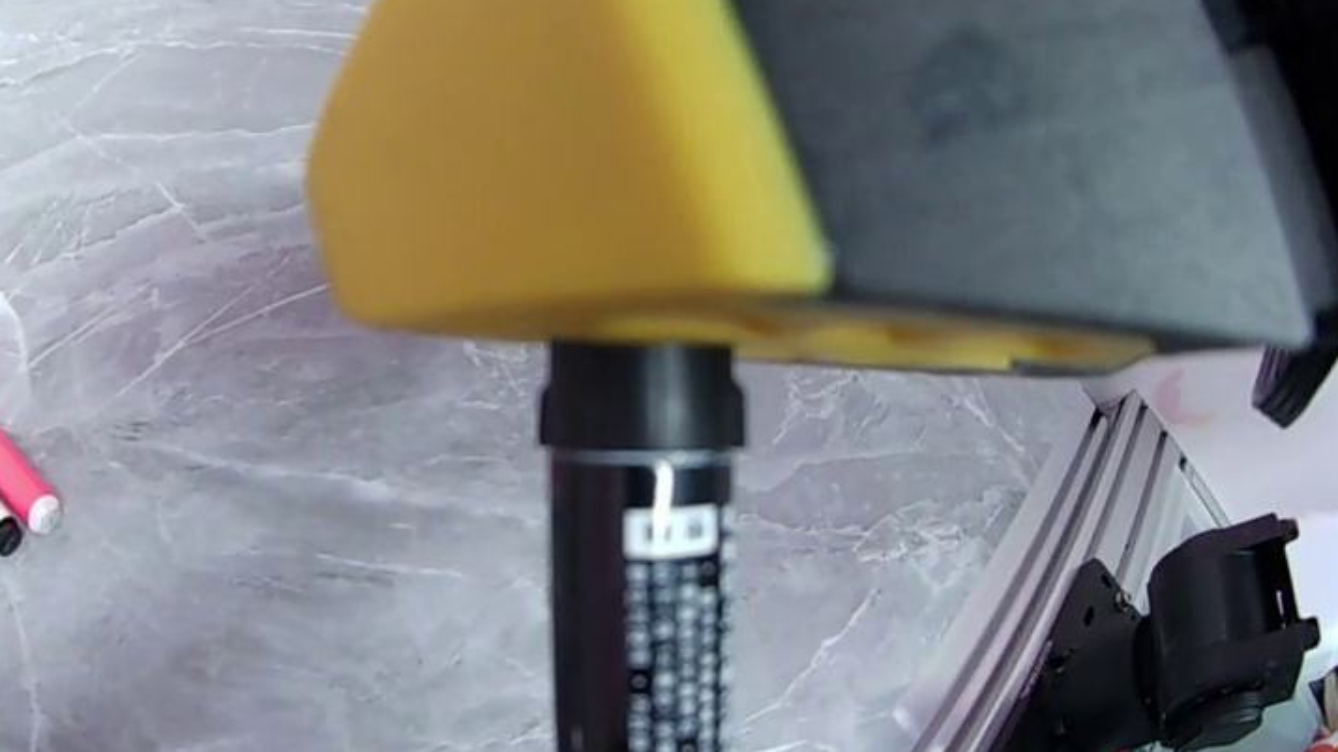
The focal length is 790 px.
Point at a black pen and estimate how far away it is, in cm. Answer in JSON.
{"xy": [643, 683], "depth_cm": 5.5}
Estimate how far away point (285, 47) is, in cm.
37.1
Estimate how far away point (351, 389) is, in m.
0.29
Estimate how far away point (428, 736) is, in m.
0.24
